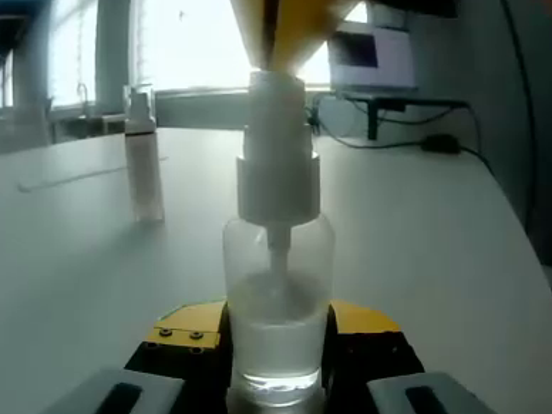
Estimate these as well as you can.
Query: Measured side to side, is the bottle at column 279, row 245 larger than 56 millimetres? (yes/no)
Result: No.
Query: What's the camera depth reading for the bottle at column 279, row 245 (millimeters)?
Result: 76
